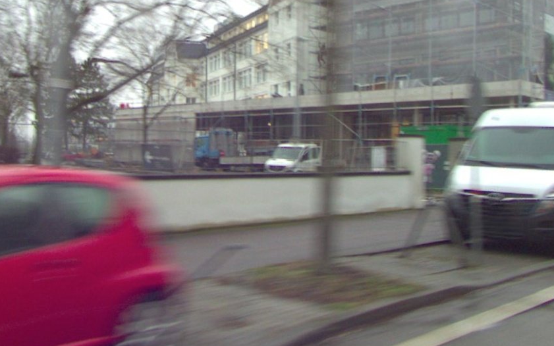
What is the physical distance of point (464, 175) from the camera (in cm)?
1207

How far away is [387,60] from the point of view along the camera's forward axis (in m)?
55.5

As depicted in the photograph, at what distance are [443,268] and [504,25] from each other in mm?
40558

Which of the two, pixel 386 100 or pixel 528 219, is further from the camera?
pixel 386 100

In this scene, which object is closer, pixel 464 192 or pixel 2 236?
pixel 2 236

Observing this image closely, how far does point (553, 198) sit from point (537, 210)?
30 centimetres

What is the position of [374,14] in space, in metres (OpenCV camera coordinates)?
(7.20, -11.71, 52.25)

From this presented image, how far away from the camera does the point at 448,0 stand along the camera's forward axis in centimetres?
4858

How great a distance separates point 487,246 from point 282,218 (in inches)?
149

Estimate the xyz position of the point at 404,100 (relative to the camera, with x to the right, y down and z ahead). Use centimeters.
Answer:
(936, -531, 5245)

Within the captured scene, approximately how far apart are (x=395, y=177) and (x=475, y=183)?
273 inches

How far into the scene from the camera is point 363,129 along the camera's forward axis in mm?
54856

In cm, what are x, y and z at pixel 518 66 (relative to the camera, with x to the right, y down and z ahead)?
(1499, -665, 4546)

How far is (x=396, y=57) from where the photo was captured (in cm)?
5092

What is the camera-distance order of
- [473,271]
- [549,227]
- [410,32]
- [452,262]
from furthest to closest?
[410,32] > [549,227] > [452,262] > [473,271]

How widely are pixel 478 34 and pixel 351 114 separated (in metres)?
11.7

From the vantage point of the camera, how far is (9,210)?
4643mm

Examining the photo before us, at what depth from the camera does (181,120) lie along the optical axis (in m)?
59.1

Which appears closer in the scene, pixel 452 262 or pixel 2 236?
pixel 2 236

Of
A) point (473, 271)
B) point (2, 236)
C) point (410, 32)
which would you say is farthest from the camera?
point (410, 32)

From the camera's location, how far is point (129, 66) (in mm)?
27435

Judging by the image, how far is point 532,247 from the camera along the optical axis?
11958mm

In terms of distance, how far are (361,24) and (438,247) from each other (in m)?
43.0
